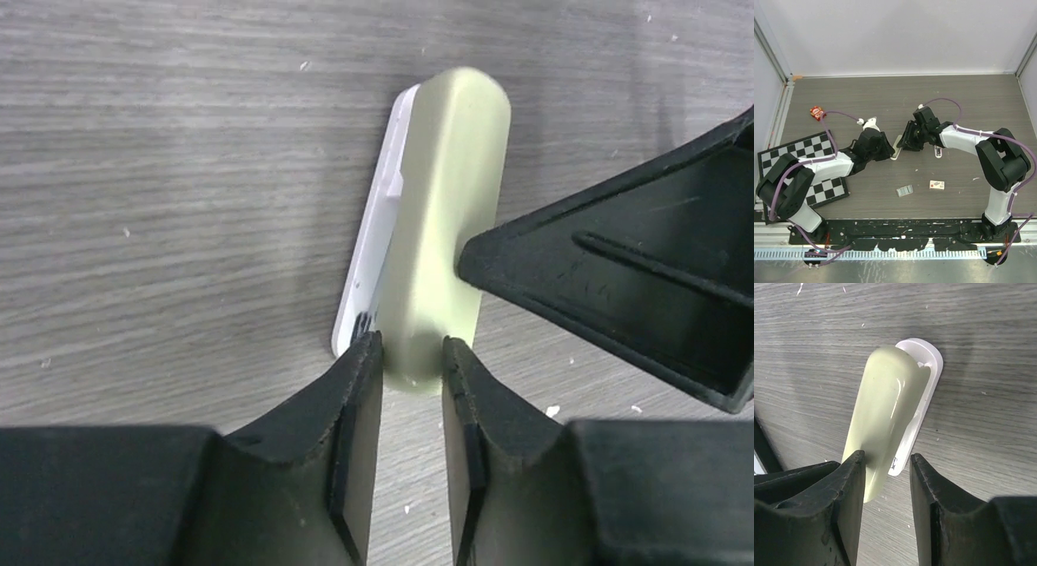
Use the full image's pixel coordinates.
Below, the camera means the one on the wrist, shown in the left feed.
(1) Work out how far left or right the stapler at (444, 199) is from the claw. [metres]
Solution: Right by 0.010 metres.
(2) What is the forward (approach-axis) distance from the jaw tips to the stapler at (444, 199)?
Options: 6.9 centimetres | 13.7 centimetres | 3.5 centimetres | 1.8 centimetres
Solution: 3.5 centimetres
